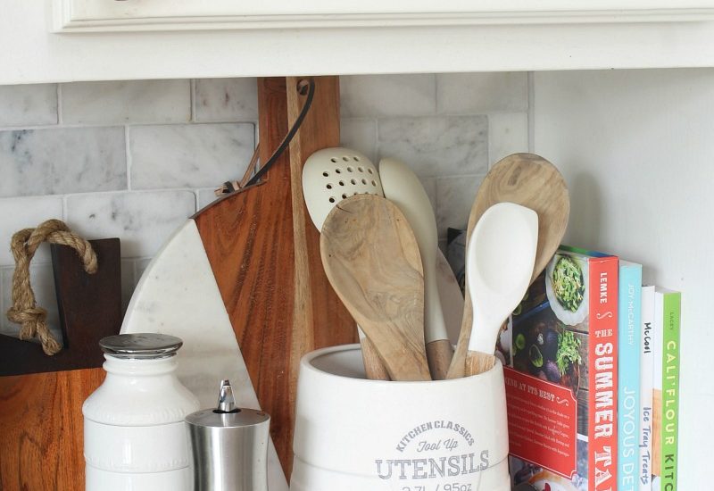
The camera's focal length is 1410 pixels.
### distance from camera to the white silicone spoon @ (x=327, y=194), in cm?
Looking through the camera, the white silicone spoon @ (x=327, y=194) is about 107.1 centimetres away.

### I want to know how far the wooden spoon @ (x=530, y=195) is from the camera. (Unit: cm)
The wooden spoon @ (x=530, y=195) sits 105.9 centimetres from the camera.

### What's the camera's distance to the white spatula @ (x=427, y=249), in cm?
Relative to the camera, the white spatula @ (x=427, y=249) sits at a depth of 107.4 centimetres.

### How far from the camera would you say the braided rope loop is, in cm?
The photo places the braided rope loop at a depth of 106.8 centimetres.

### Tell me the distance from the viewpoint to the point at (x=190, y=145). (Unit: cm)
The estimated depth of the point at (x=190, y=145) from the camera is 113.5 centimetres.

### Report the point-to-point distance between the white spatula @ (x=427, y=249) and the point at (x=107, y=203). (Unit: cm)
The white spatula @ (x=427, y=249) and the point at (x=107, y=203) sit about 25.8 centimetres from each other.

